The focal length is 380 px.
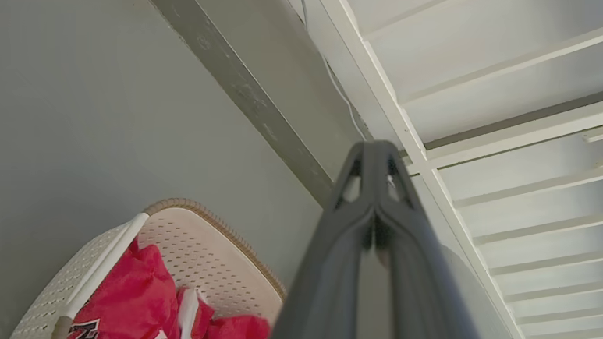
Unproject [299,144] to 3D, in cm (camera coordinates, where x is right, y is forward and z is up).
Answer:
(-0.4, 80.8, 5.2)

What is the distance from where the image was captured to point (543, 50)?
68.7 cm

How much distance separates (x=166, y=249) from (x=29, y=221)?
5.86 inches

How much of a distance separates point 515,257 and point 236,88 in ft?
3.44

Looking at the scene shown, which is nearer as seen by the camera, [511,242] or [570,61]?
[570,61]

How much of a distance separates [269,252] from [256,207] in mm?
88

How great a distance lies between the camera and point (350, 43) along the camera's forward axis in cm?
74.7

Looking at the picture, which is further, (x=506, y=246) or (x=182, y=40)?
(x=506, y=246)

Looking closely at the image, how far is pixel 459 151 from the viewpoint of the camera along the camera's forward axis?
2.913 feet

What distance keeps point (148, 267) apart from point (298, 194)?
0.44 meters

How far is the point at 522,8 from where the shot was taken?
0.83 meters

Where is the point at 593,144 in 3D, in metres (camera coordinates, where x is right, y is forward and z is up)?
(0.788, 0.924, 0.062)

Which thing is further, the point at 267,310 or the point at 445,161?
the point at 445,161

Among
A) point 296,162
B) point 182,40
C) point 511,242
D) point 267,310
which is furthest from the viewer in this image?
point 511,242

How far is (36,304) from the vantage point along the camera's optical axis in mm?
412

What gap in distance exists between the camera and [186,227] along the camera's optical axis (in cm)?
48.6

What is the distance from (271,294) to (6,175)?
33.4cm

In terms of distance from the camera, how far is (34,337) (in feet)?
1.17

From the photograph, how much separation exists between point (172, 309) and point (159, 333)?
27 mm

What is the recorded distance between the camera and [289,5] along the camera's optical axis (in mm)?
905

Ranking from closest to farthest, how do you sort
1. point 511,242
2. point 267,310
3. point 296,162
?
point 267,310
point 296,162
point 511,242

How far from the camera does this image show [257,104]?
2.470ft

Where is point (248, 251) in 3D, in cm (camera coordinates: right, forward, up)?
(-6.5, 50.9, -10.3)
